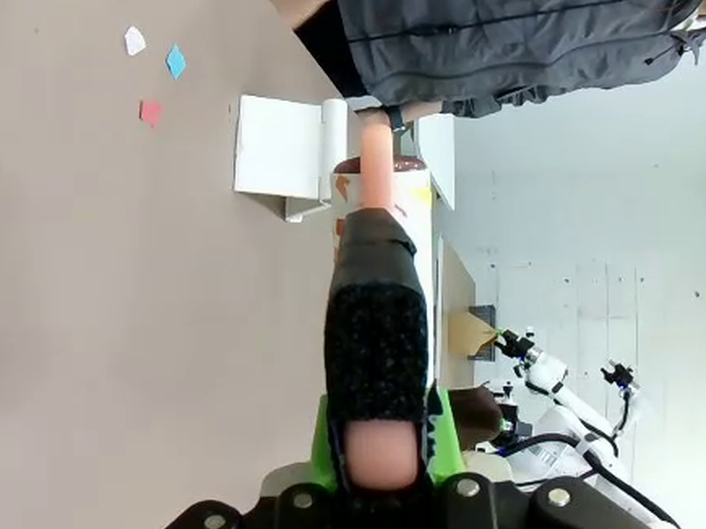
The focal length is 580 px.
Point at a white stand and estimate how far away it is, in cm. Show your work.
Position in the image: (291, 143)
Edge pixels: (235, 157), (339, 161)
Size in the image = √((339 - 235)² + (161 - 157)²) = 104 px
True size ≈ 10.4 cm
Distance = focal length × true size / size in the image = 580 × 10.4 / 104 = 58.0 cm
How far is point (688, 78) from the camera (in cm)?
280.8
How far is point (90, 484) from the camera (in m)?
0.364
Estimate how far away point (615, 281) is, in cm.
388.6
